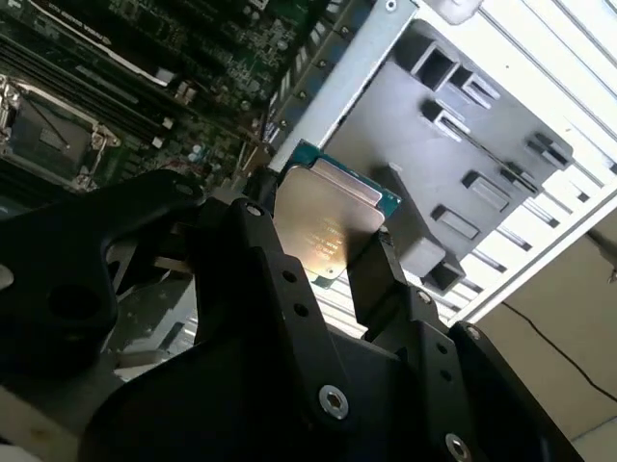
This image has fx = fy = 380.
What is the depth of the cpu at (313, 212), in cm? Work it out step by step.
Real span ≈ 4.0 cm
Edge pixels: (277, 189), (365, 245)
Span in pixels = √((365 − 277)² + (245 − 189)²) = 104 px
Distance from the camera = focal length × real span / span in pixels = 380 × 4.0 / 104 = 14.6 cm
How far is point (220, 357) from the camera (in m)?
0.070
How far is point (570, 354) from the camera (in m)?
1.821
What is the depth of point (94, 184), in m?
0.364
